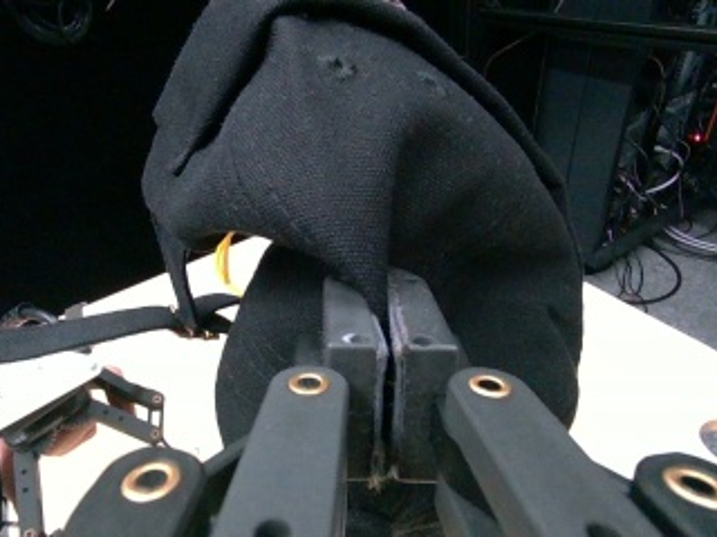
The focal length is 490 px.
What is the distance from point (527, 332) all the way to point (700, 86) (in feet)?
5.792

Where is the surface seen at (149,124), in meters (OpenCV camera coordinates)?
(-0.504, -0.348, 1.132)

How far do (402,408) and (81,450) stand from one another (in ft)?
1.514

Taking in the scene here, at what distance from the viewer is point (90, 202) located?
44.93 inches

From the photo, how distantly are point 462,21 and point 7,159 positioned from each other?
1180 millimetres

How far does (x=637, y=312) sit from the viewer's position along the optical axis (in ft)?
1.694

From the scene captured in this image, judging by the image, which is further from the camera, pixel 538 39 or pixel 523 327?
pixel 538 39

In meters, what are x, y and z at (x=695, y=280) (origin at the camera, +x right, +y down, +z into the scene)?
(1.009, 0.037, 1.534)

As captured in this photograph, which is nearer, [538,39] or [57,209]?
[57,209]

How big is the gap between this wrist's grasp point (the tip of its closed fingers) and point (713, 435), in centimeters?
42.4

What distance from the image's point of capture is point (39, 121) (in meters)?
0.996

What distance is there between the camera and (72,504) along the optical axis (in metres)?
0.387

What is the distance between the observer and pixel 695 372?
0.450 metres

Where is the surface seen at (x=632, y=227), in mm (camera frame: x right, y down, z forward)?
(851, -129, 1579)

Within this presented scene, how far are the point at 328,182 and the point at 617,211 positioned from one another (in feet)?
5.310

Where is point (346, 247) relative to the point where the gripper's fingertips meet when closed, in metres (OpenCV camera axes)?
(-0.003, -0.013, -0.023)

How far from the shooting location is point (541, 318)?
0.447ft

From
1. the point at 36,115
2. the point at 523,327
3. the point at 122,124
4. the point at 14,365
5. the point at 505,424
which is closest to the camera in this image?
the point at 505,424

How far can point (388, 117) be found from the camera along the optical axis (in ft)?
0.304

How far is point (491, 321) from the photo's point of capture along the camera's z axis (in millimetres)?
136

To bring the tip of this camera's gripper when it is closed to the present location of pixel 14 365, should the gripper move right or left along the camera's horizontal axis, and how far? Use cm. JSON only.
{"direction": "left", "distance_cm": 18.4}

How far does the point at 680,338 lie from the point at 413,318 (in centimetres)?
49.7

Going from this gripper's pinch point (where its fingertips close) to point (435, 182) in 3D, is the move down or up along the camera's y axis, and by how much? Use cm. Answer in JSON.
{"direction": "up", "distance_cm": 2.6}

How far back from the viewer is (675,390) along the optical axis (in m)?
0.434

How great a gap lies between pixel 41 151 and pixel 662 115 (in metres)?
1.672

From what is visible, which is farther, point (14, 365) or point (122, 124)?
point (122, 124)

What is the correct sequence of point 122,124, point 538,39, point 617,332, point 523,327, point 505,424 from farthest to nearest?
point 538,39, point 122,124, point 617,332, point 523,327, point 505,424
